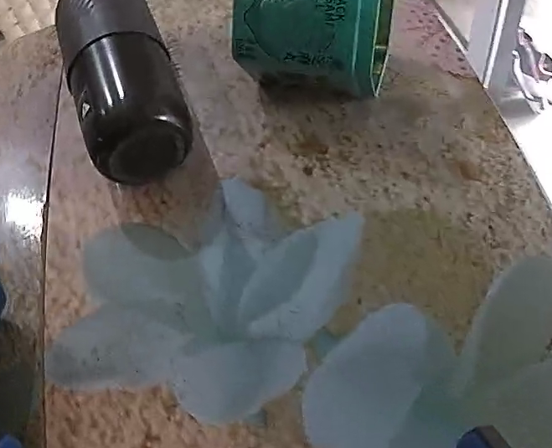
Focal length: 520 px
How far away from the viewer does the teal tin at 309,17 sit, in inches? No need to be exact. 10 inches
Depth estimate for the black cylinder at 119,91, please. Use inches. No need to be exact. 10 inches
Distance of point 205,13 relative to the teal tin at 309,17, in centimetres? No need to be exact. 16 centimetres
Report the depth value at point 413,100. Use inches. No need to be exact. 13 inches
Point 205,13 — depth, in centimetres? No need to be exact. 40 centimetres
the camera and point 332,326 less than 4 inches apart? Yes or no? no
